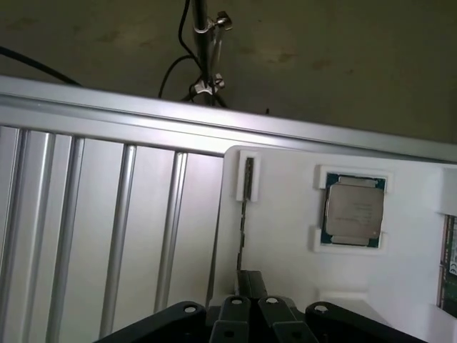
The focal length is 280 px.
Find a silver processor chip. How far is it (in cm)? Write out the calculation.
Pixel: (354, 211)
Opposite edges: (350, 244), (358, 178)
Size in the image = sqrt((358 - 350)^2 + (244 - 178)^2) = 66 px
Actual size: about 4.9 cm
Distance from the camera = focal length * actual size / size in the image = 280 * 4.9 / 66 = 20.8 cm
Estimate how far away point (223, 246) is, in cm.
21.7
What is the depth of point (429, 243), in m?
0.22
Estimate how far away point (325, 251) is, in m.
0.21
